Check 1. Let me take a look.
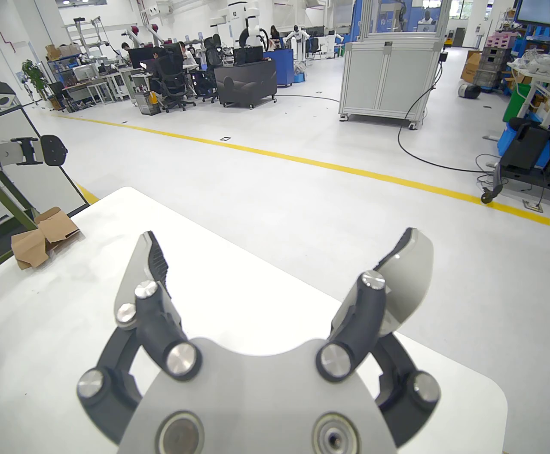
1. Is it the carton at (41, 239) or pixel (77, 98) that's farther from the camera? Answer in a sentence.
Of the carton at (41, 239) and pixel (77, 98), the more distant from the viewpoint is pixel (77, 98).
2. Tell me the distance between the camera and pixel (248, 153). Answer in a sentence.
In camera coordinates, pixel (248, 153) has a depth of 220 cm.
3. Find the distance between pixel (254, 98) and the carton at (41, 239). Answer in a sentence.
The 3D distance between pixel (254, 98) and the carton at (41, 239) comes to 352 cm.
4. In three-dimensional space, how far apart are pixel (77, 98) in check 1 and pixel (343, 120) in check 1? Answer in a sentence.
The actual distance between pixel (77, 98) in check 1 and pixel (343, 120) in check 1 is close to 493 cm.
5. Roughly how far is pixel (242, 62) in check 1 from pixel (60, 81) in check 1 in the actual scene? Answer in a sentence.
As the crow flies, pixel (242, 62) in check 1 to pixel (60, 81) in check 1 is 367 cm.
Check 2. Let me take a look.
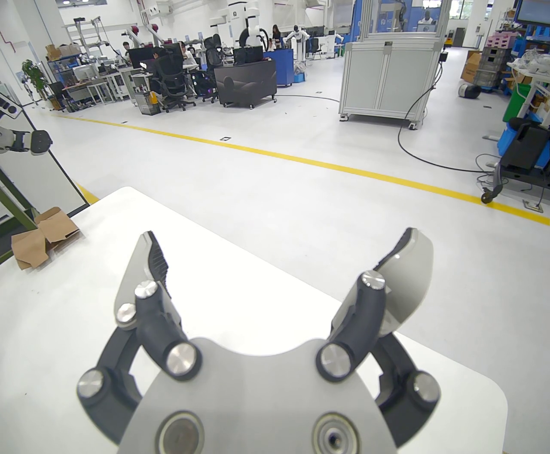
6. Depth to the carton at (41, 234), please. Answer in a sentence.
The depth of the carton at (41, 234) is 49 cm.
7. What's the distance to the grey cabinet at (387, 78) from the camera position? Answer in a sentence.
Seen from the camera, the grey cabinet at (387, 78) lies at a depth of 221 cm.
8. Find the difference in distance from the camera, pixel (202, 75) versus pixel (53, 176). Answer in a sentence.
How much farther pixel (202, 75) is than pixel (53, 176) from the camera: 249 cm.
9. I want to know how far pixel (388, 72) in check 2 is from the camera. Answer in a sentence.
Relative to the camera, pixel (388, 72) in check 2 sits at a depth of 218 cm.
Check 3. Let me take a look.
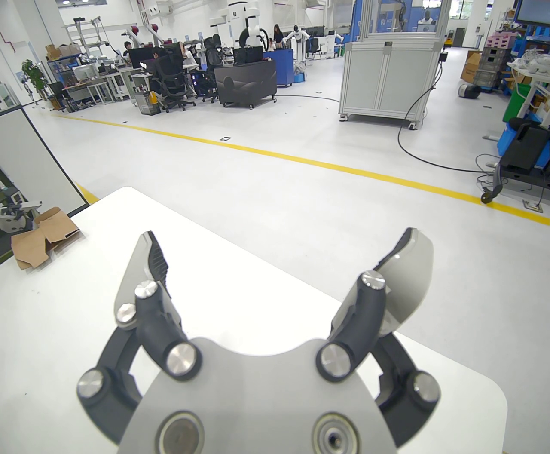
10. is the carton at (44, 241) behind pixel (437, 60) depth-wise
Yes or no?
No
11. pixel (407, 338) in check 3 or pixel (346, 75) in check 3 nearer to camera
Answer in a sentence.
In the comparison between pixel (407, 338) in check 3 and pixel (346, 75) in check 3, the closer to the camera is pixel (407, 338) in check 3.
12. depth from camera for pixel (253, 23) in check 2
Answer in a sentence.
Relative to the camera, pixel (253, 23) in check 2 sits at a depth of 288 cm.
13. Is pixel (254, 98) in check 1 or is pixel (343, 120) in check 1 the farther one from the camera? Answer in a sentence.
Comparing pixel (343, 120) in check 1 and pixel (254, 98) in check 1, the more distant object is pixel (254, 98) in check 1.
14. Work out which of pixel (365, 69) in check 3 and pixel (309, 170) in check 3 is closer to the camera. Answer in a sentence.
Of pixel (309, 170) in check 3 and pixel (365, 69) in check 3, the one nearer the lens is pixel (309, 170) in check 3.
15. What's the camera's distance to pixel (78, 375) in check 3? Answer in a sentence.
The range from the camera to pixel (78, 375) in check 3 is 30 cm.
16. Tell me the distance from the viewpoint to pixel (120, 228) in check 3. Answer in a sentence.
Judging by eye, pixel (120, 228) in check 3 is 53 cm from the camera.
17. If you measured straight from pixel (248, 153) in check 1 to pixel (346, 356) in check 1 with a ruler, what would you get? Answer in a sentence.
The actual distance between pixel (248, 153) in check 1 and pixel (346, 356) in check 1 is close to 228 cm.
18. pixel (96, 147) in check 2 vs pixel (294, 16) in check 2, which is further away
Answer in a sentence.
Depth comparison of pixel (96, 147) in check 2 and pixel (294, 16) in check 2: the farther is pixel (294, 16) in check 2.
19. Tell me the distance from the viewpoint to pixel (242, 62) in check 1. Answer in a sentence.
The camera depth at pixel (242, 62) in check 1 is 307 cm.
